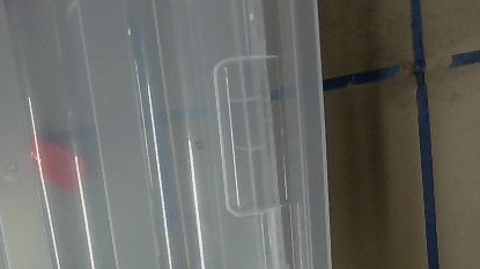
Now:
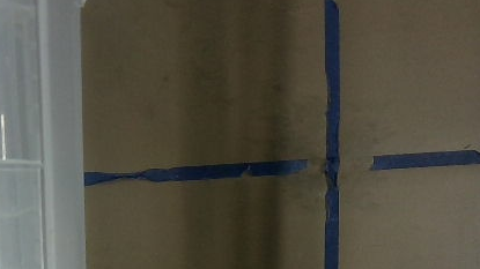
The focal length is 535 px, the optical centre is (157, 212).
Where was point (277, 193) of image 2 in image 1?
[377, 96]
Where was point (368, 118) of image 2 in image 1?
[445, 24]
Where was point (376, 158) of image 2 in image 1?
[454, 57]
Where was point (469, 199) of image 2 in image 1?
out of view
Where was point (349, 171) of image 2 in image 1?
[434, 70]
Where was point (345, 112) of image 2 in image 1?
[426, 22]
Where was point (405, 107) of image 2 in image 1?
[474, 12]
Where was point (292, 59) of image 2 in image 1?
out of view
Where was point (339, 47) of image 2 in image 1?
out of view
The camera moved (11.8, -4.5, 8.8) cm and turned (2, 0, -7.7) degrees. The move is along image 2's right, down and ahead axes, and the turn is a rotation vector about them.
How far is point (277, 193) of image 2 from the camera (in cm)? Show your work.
Same point in image 1: (377, 96)
Lens distortion: small
Corrected for the turn = (377, 96) rotated by (-2, 0, 7.7) degrees = (388, 146)
Parallax in x = 388 − 277 = 111 px
Pixels from centre = 388 − 157 = 231 px
Depth = (focal length × move right − pixels from centre × move ahead) / parallax = (535 × 11.8 − 231 × 8.8) / 111 = (6313 − 2032.8) / 111 = 4280.2 / 111 = 38.6 cm
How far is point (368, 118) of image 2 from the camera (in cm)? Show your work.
Same point in image 1: (445, 24)
Lens distortion: small
Corrected for the turn = (445, 24) rotated by (-2, 0, 7.7) degrees = (463, 84)
Parallax in x = 463 − 368 = 95 px
Pixels from centre = 463 − 157 = 306 px
Depth = (focal length × move right − pixels from centre × move ahead) / parallax = (535 × 11.8 − 306 × 8.8) / 95 = (6313 − 2692.8) / 95 = 3620.2 / 95 = 38.1 cm
